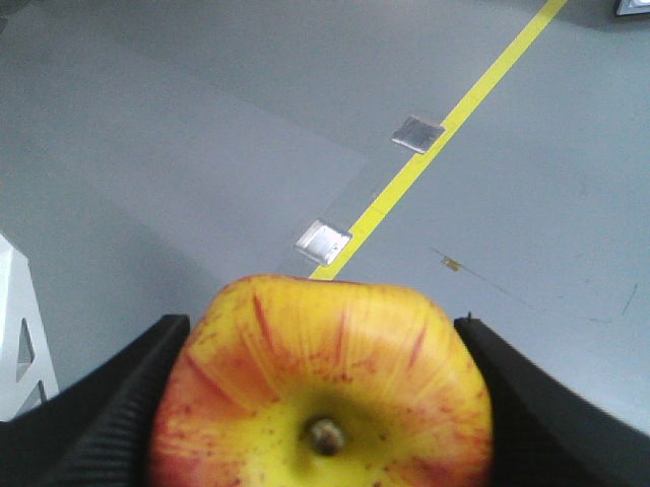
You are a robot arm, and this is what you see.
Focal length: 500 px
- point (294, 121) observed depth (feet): 5
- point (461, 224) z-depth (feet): 4
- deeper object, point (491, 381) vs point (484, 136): point (484, 136)
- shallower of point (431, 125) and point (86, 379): point (86, 379)
